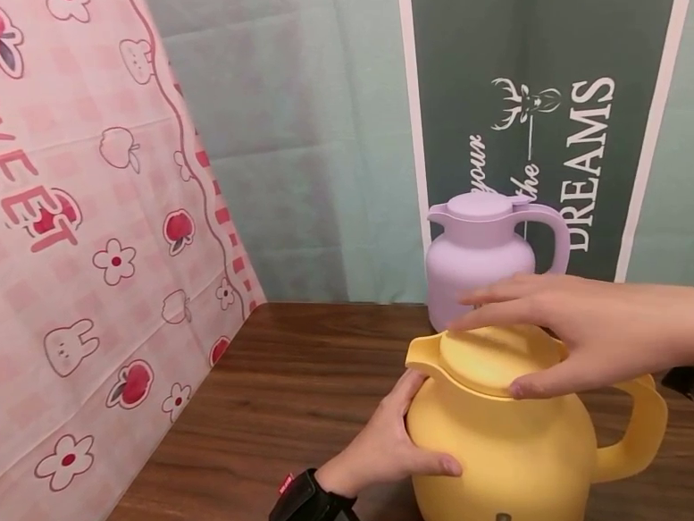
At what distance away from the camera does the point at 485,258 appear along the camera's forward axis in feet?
1.894

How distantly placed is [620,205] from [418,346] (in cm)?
46.2

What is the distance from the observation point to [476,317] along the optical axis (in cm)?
30.5

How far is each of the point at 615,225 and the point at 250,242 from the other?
61.3 cm

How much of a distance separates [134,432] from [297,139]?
1.672 ft

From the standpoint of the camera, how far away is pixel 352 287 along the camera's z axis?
807mm

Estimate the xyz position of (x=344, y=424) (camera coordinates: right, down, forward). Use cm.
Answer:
(-0.3, 24.6, 56.8)

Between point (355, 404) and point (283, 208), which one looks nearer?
point (355, 404)

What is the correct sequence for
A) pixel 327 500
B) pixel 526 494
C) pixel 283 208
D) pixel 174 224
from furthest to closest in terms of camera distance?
pixel 283 208 → pixel 174 224 → pixel 327 500 → pixel 526 494

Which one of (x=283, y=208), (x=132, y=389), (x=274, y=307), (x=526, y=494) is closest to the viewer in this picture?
(x=526, y=494)

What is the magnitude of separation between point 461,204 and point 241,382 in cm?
45.6

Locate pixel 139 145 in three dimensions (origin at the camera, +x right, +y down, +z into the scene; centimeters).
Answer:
(-27.7, -17.0, 54.2)

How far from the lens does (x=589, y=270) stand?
68.1 cm

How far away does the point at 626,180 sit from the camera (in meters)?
0.588

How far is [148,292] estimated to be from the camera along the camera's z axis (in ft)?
1.907

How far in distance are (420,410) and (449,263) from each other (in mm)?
282

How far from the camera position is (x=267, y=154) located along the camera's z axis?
0.653 metres

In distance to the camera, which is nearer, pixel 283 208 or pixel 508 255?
pixel 508 255

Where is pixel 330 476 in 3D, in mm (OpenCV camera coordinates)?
(-15, 209, 369)

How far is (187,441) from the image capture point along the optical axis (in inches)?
23.01

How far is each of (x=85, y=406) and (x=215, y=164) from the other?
1.376ft

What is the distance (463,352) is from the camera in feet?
1.066
